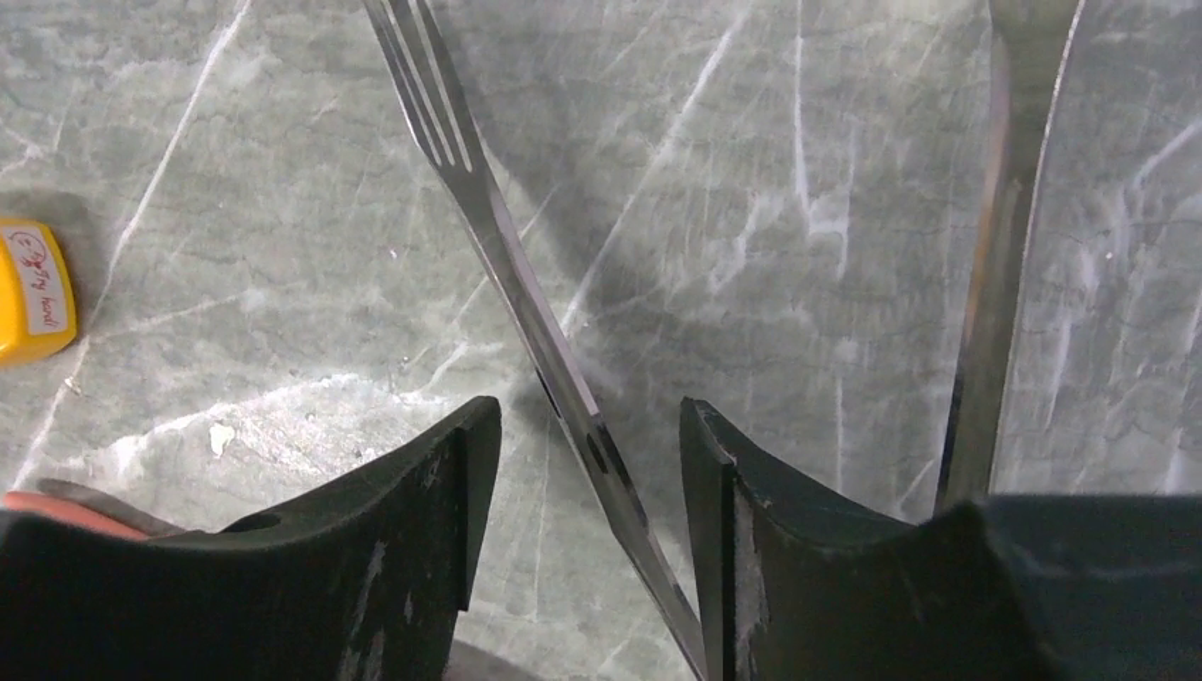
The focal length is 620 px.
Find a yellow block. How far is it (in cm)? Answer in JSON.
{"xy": [38, 329], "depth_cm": 16.4}
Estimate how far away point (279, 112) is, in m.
0.160
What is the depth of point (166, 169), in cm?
16.7
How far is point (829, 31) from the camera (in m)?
0.138
